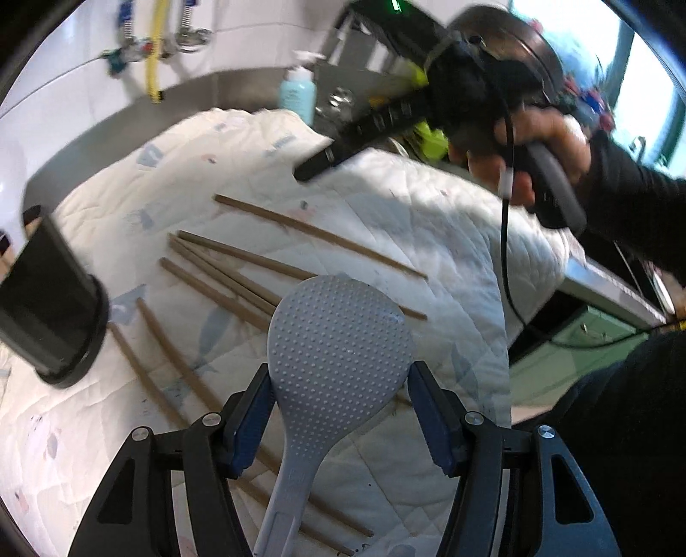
[INFO] Distance (pixel (175, 495), the grey rice paddle @ (338, 342)) (mm): 145
[INFO] measured depth of the grey rice paddle @ (338, 342) (mm): 116
[INFO] dist pixel (446, 81) to pixel (343, 246) (mm): 163
[INFO] distance camera to pixel (446, 81) (mm): 113
[INFO] viewer distance to pixel (257, 277) (mm): 204
